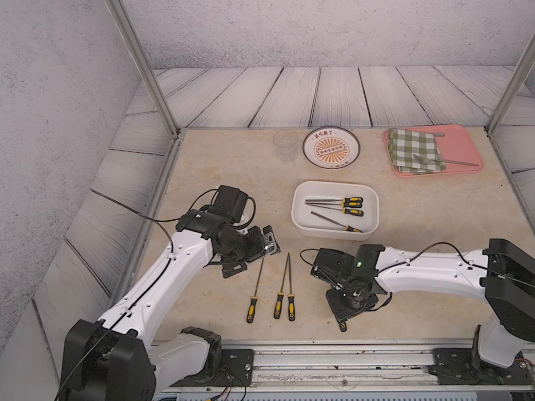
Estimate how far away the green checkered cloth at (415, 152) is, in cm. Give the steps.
Edges: (389, 152), (441, 152)
Actual span ≈ 17.6 cm
Span in the image = 441 − 389 = 52 px
Focal length ≈ 340 px
Depth = focal length × actual span ÷ span in the image = 340 × 17.6 ÷ 52 = 115.1 cm
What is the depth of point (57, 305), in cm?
70.6
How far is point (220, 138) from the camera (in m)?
1.222
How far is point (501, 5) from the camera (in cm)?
93.0
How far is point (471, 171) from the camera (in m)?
1.111
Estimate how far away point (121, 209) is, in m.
0.946
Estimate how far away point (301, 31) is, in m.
0.993
